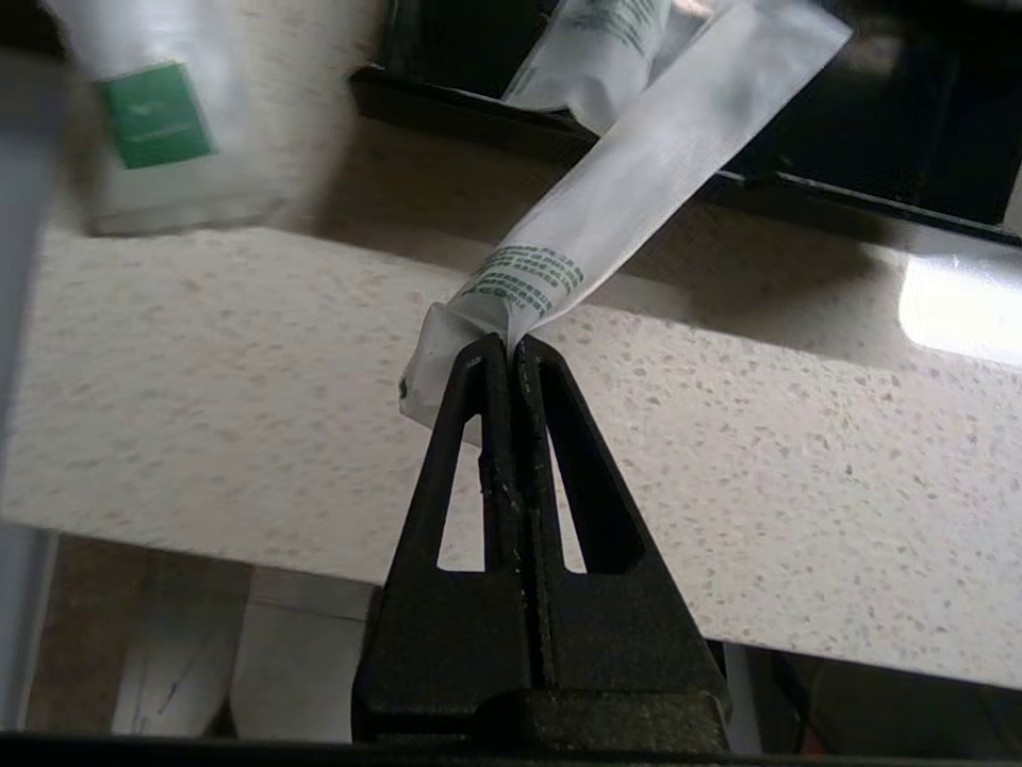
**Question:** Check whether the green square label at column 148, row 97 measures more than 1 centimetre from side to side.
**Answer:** yes

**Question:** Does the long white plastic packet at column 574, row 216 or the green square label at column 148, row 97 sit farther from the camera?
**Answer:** The green square label is deeper.

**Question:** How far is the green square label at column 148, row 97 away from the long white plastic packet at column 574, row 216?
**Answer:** The distance is about 14.6 centimetres.

